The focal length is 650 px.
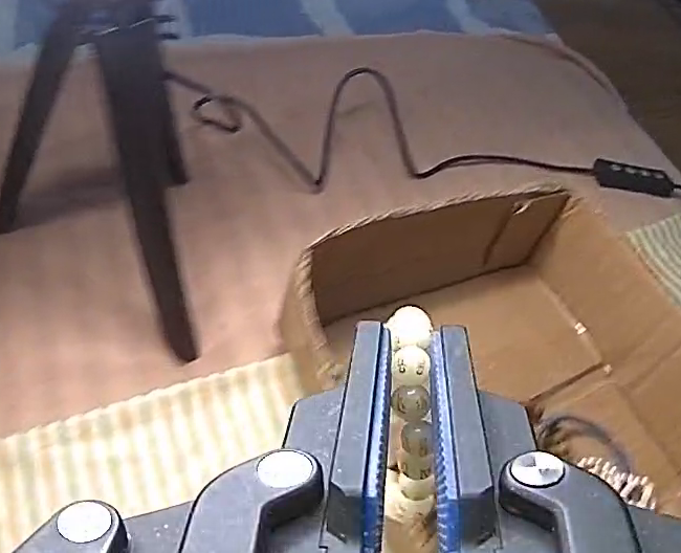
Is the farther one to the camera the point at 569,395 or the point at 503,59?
the point at 503,59

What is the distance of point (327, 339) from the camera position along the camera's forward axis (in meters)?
0.30

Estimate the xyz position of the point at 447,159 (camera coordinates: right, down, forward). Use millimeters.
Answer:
(71, -78, 421)

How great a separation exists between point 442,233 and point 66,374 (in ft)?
0.62

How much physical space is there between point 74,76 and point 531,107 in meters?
0.35

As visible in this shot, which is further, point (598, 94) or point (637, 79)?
point (637, 79)

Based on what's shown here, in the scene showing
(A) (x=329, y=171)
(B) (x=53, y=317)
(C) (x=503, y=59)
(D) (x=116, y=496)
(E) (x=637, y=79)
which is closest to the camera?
(D) (x=116, y=496)

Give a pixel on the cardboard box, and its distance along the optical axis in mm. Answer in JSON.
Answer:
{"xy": [613, 304], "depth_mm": 318}

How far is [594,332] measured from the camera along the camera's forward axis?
0.33 meters

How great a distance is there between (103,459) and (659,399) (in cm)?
26.6

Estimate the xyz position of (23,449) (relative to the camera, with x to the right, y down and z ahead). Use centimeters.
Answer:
(-13.2, 7.6, 24.1)

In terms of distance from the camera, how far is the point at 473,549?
7.5 cm

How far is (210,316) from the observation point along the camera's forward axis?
31.3cm

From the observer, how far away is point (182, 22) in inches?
19.01

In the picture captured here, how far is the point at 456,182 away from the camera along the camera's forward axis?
41.0 centimetres

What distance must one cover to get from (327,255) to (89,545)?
0.21m

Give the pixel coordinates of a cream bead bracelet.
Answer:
[410, 399]

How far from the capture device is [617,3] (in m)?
1.55

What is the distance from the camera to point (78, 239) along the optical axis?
1.055ft
